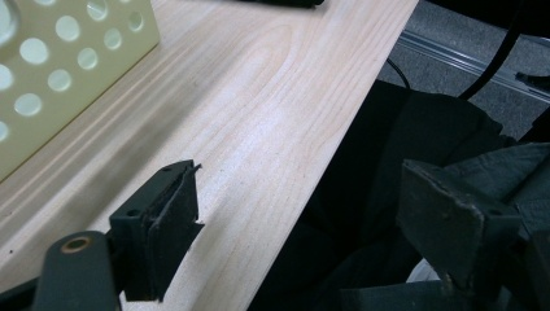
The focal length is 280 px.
### Measure how far the surface at (370,122) and the surface at (326,113) are from each other. Measure in cm.
14.4 cm

### Measure how far the surface at (494,189) and the surface at (91,207) are from each other. Measure in cm.
23.6 cm

### Measure how far the surface at (149,290) and the surface at (289,209) are from each other. Measure in cm.
6.4 cm

### I want to know how far the surface at (289,209) is from the camera. Measure in cm.
11.9 cm

### Camera distance of the surface at (149,290), in cm?
6.8 cm

### Depth-wise, how much farther is the surface at (363,46) than the surface at (91,207), in cm?
5.7 cm

### How do the surface at (494,189) and the surface at (370,122) compare, which is closer to the camera?
the surface at (494,189)

### From where this photo was taken, how far away is the surface at (326,113), in cm?
14.4 cm

